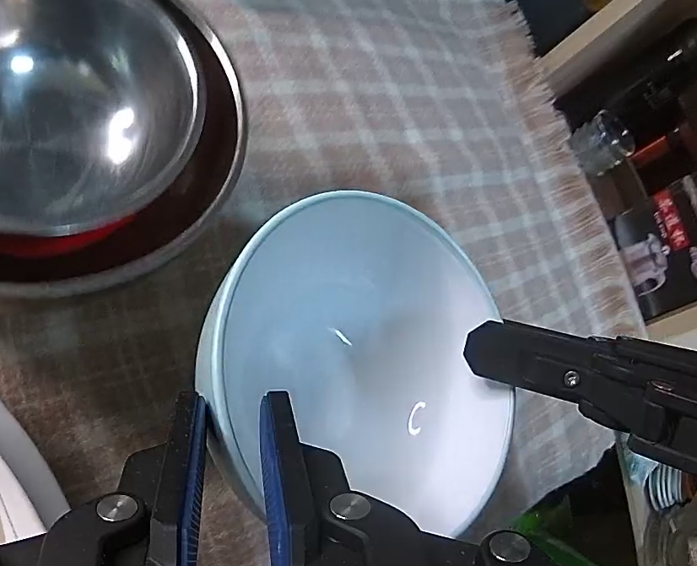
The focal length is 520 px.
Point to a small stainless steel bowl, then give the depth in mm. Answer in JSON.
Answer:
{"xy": [37, 101], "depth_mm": 157}

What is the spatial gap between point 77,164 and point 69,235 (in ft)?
0.171

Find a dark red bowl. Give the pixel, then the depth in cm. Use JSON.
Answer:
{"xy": [41, 242], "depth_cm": 12.2}

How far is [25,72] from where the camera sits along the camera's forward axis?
0.498 ft

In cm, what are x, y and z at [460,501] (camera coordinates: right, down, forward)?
(3.8, 6.9, 15.4)

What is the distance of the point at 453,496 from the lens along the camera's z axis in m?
0.155

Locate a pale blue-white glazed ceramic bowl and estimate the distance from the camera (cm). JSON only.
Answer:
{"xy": [353, 363], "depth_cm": 17.3}

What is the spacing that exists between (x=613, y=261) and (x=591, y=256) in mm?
27

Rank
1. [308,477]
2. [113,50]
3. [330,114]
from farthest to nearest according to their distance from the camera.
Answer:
[330,114], [113,50], [308,477]

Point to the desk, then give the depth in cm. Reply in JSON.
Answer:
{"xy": [413, 67], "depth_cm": 38.5}

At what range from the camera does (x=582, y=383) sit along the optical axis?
14.5 cm

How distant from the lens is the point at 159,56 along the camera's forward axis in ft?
0.547

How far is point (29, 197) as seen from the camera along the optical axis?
0.152 m

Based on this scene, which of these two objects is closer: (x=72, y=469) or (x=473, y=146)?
(x=72, y=469)

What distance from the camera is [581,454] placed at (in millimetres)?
370

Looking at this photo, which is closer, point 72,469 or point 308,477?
point 308,477

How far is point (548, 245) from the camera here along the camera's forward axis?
0.415 meters

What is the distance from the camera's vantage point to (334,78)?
32.3 centimetres

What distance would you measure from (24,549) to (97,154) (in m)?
0.144

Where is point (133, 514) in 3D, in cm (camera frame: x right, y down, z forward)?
(-3.3, 3.8, 7.3)

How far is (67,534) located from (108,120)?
5.96 inches
